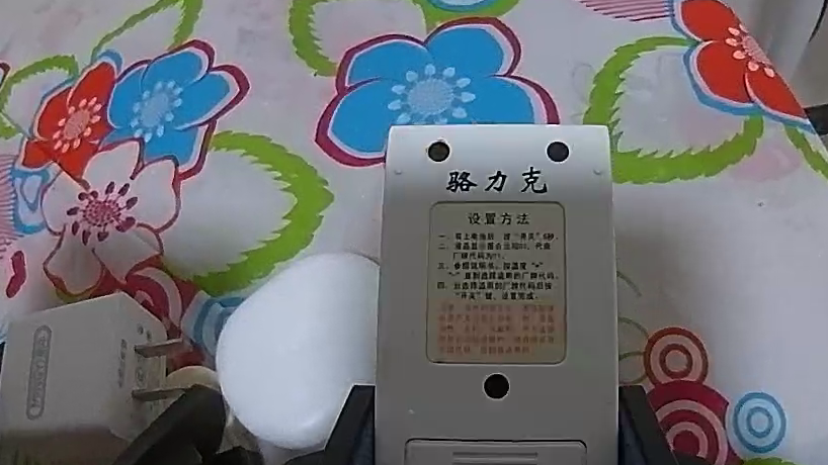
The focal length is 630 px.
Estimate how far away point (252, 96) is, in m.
0.219
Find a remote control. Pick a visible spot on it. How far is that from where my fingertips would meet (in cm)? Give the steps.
Where the fingertips would meet: pixel (502, 418), depth ≈ 12.9 cm
Remote control: pixel (498, 414), depth ≈ 10.6 cm
Ahead = object depth - fingertip depth = 10.6 - 12.9 = -2.3 cm
Right of the fingertips ≈ -0.1 cm
Down from the fingertips ≈ -0.7 cm
Distance = √(ahead² + right² + down²) = √((-2.3)² + (-0.1)² + (-0.7)²) = 2.4 cm
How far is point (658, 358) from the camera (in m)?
0.159
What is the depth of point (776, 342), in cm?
15.8
